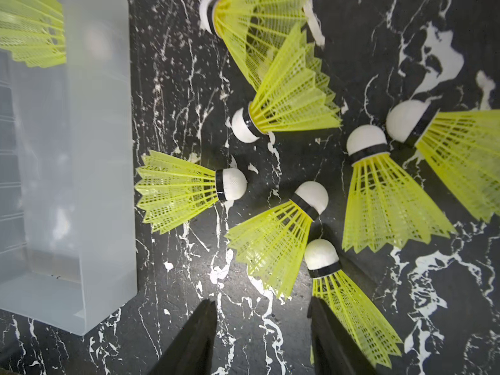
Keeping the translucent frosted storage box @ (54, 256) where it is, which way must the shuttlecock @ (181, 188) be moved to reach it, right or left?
left
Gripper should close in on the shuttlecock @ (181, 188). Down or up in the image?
up
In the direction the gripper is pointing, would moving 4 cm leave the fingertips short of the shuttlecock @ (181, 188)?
Yes.
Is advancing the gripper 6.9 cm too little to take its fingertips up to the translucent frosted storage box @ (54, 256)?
Yes.
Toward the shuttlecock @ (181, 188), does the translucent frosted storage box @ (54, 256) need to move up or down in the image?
up
